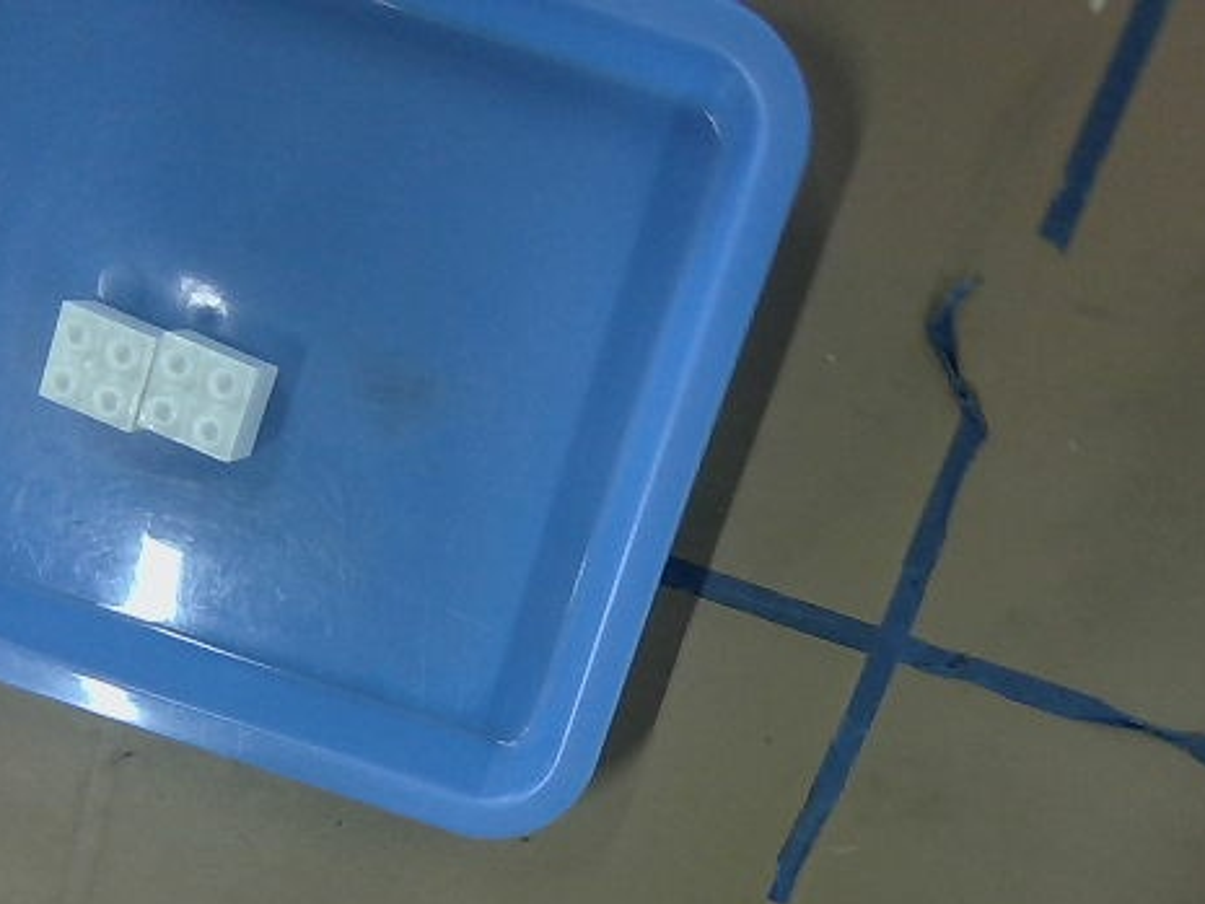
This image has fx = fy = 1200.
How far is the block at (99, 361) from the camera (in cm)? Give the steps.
Actual size ~ 3.4 cm
Endpoints: (86, 412), (113, 309)
Size in pixels = sqrt((113 - 86)**2 + (412 - 309)**2) = 106 px
Distance from the camera = focal length * actual size / size in pixels = 1200 * 3.4 / 106 = 38.5 cm
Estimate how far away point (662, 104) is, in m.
0.363
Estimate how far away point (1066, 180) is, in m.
0.361
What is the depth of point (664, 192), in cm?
37.1
